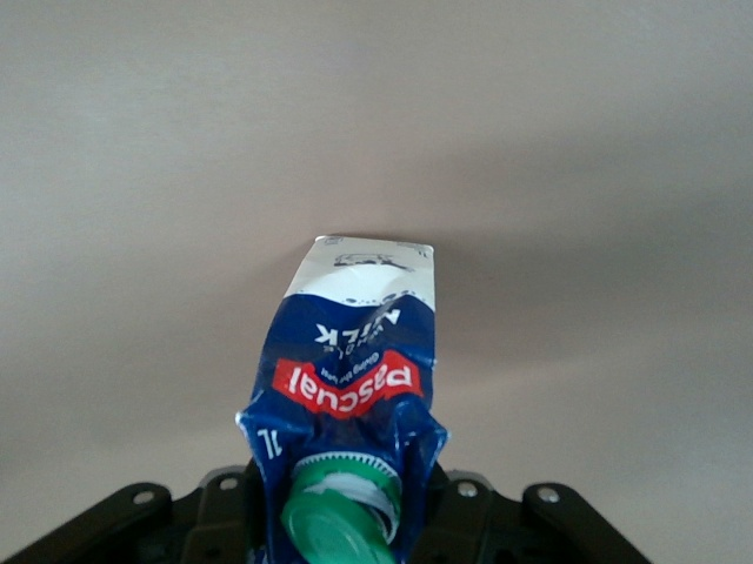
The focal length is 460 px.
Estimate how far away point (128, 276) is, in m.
0.314
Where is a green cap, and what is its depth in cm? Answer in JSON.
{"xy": [340, 523], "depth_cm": 11.4}
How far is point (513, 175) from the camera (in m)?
0.290
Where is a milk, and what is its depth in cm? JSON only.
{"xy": [353, 353], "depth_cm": 16.0}
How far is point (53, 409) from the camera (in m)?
0.352
